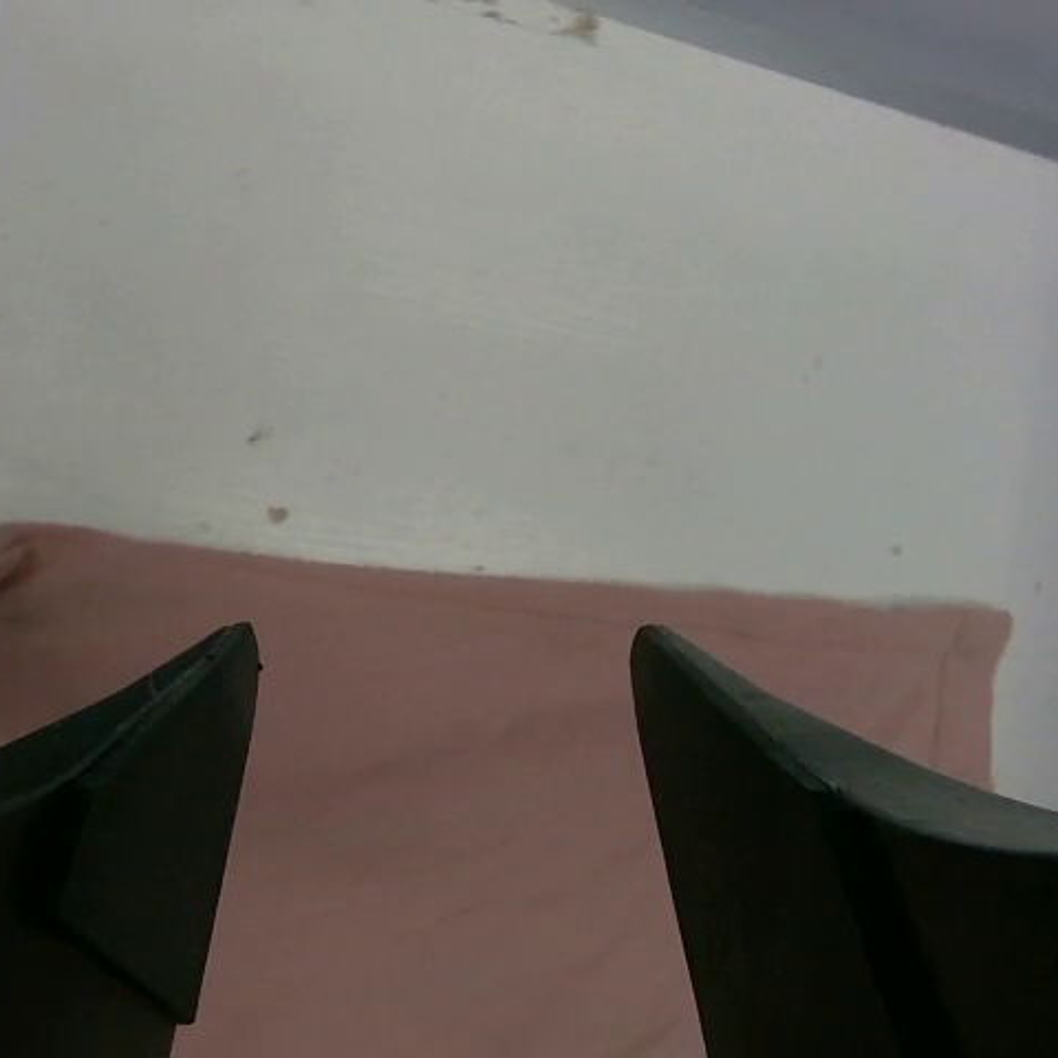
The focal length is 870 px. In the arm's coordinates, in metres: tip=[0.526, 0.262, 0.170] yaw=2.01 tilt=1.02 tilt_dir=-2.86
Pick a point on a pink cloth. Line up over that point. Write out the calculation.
Pink cloth: at (446, 887)
Spot straight below the gripper: (338, 649)
Gap right in the picture ~ 0.040 m
Gap up in the picture ~ -0.080 m
Picture right, in the arm's axes = (cos(yaw), sin(yaw)) = (cos(2.01), sin(2.01)) = (-0.425, 0.905)
Picture up, in the arm's axes = (-sin(yaw), cos(yaw)) = (-0.905, -0.425)
Move = gap right * picture right + gap up * picture up = 0.040 * (-0.425, 0.905) + (-0.080) * (-0.905, -0.425) = (0.055, 0.070) m
Target = tip + move = (0.526, 0.262) + (0.055, 0.070) = (0.581, 0.332) m
Length of the move = sqrt(0.055**2 + 0.070**2) = 0.089 m
Lined up before moving (within 0.02 m)? 0.089 >= 0.02, so no
